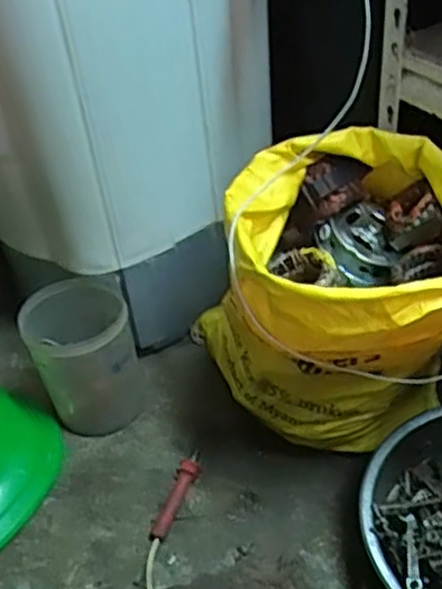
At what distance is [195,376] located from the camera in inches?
39.87

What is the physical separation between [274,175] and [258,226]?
5.7cm

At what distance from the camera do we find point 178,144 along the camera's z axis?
1.058 meters

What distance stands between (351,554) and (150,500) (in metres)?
0.267

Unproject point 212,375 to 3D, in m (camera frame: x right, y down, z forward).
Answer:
(-0.012, 0.118, 1.001)

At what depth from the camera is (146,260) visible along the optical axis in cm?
95.3

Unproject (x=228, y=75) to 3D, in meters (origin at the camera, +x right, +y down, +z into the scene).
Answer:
(0.011, -0.301, 0.976)

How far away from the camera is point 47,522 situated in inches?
34.22

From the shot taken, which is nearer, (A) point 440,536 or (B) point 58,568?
(A) point 440,536

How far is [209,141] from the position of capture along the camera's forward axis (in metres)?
1.070

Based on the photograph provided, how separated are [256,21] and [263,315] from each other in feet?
1.418

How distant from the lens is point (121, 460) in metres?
0.925

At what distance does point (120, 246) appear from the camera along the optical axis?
1.114 meters

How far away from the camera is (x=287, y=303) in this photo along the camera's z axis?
0.638 metres

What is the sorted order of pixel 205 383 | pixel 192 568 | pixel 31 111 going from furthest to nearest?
1. pixel 205 383
2. pixel 31 111
3. pixel 192 568

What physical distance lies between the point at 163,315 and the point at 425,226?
0.412m

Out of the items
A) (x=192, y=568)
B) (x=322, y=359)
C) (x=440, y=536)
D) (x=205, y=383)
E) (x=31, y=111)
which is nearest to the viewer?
(x=440, y=536)

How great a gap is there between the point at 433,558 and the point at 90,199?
0.695 metres

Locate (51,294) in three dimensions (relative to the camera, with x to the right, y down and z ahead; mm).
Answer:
(-225, 1, 923)

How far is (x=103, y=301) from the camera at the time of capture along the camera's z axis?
92.2 centimetres

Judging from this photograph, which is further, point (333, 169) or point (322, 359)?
point (333, 169)

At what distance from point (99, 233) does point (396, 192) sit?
46.6 cm

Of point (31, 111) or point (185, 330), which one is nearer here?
point (31, 111)
